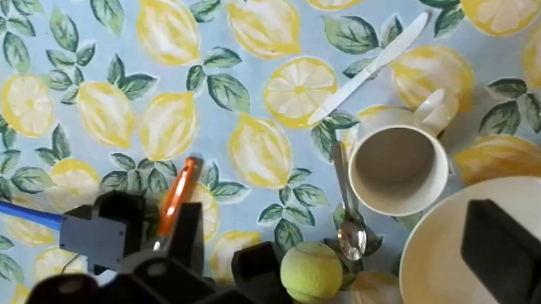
Find a silver spoon. Give the pixel, then the depth in metres. 352,236, 0.53m
Locate a tennis ball and estimate the distance from the camera (metres). 310,273, 0.50m
In the actual world, the spot at pixel 539,212 is how far from the spot at pixel 89,32 in metres? Roughly is fine. 0.51
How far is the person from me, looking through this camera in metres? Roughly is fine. Not found
Can the camera see the white plastic knife right now? Yes
What depth does the camera see the spot at pixel 208,147 at in metres? Roughly is fine. 0.55
